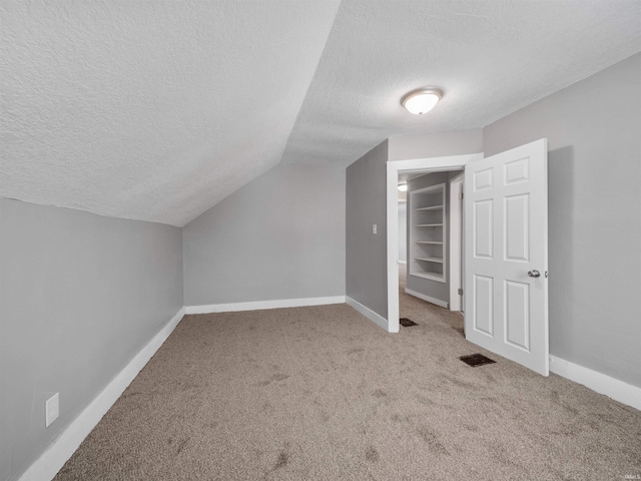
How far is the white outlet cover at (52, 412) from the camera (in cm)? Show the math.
Endpoints: (58, 392), (46, 427)
Actual span ~ 17.2 cm
Apparent span = sqrt((58 - 46)**2 + (427 - 392)**2) = 37 px
Focal length ~ 270 px
Depth = focal length * actual span / apparent span = 270 * 17.2 / 37 = 125.5 cm
